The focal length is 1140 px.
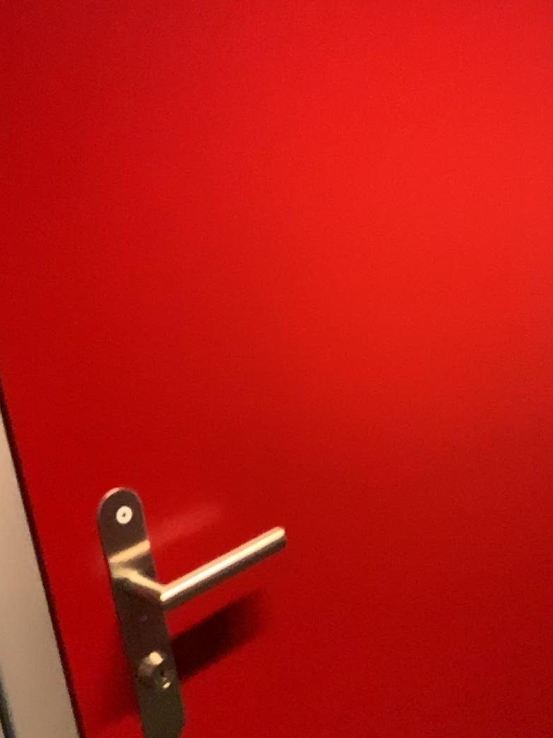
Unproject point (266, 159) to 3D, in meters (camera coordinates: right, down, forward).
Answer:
(-0.01, -0.19, 1.01)

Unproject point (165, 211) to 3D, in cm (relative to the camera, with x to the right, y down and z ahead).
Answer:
(-9, -13, 95)

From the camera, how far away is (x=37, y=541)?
0.91 meters

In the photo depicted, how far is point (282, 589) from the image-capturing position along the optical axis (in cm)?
107

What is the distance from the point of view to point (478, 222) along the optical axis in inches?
46.5

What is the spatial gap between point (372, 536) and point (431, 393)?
16 cm

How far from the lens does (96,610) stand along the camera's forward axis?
0.95 meters

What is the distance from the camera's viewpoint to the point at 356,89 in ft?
3.49

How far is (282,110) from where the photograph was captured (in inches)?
39.9

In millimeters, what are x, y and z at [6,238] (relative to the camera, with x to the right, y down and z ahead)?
(-201, -97, 865)

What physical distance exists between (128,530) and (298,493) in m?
0.18

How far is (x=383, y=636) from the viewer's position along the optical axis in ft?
3.78

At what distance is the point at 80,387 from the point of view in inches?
36.2

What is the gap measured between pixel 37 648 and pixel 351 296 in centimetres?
42

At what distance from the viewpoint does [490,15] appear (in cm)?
116
